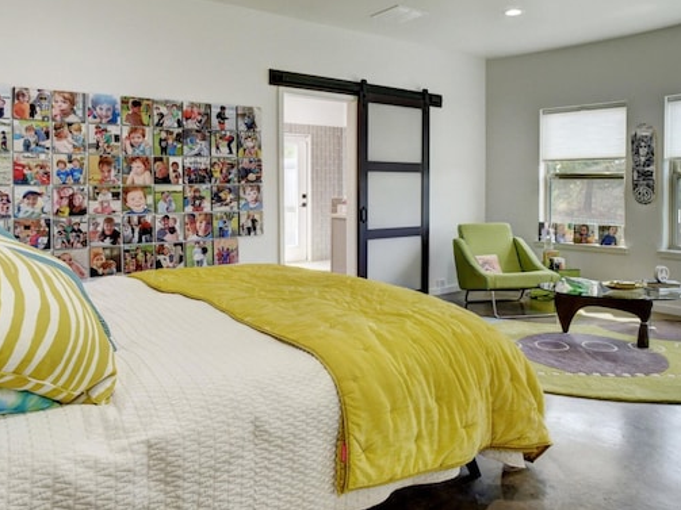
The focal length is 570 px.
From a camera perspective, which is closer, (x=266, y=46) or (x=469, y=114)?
(x=266, y=46)

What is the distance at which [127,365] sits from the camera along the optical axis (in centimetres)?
157

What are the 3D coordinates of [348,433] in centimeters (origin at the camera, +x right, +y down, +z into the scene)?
(2, 49, 157)

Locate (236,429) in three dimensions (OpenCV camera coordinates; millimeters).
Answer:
(-254, 426, 1396)

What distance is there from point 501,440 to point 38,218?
339 cm

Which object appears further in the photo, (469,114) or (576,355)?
(469,114)

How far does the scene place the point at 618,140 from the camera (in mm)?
5761

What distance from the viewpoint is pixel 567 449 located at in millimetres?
2593

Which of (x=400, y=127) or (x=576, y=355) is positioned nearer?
(x=576, y=355)

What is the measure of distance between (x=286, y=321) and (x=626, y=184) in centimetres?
492

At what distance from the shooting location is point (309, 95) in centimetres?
529

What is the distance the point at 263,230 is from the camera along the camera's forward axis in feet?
16.4

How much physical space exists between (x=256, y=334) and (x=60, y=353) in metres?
0.69

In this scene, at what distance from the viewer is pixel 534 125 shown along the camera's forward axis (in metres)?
6.40

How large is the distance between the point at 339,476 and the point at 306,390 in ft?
0.88

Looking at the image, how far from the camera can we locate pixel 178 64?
4448 millimetres

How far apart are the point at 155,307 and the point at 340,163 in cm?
730

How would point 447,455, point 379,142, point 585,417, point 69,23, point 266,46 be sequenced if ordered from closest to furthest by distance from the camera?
1. point 447,455
2. point 585,417
3. point 69,23
4. point 266,46
5. point 379,142

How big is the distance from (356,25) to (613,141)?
2.85 meters

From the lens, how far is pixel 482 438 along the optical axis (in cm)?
193

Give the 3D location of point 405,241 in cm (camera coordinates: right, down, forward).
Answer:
(70, -15, 613)

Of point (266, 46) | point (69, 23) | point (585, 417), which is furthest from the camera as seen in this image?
point (266, 46)

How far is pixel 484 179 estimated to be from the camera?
22.6ft
